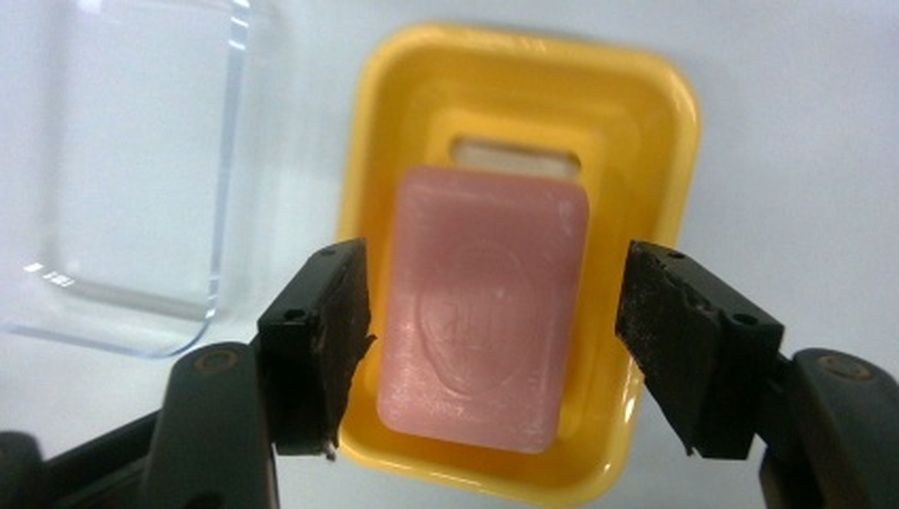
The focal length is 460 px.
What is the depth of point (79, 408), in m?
0.191
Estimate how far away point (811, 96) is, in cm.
14.6
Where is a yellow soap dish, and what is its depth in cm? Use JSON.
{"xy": [588, 100], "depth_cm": 13.4}
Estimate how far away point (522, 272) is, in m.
0.122
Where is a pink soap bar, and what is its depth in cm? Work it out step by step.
Position in the image: (488, 227)
Edge pixels: (463, 442), (496, 174)
Apparent size = sqrt((496 - 463)^2 + (442 - 174)^2) = 270 px
Actual size ≈ 7.5 cm
Distance = focal length * actual size / apparent size = 460 * 7.5 / 270 = 12.8 cm
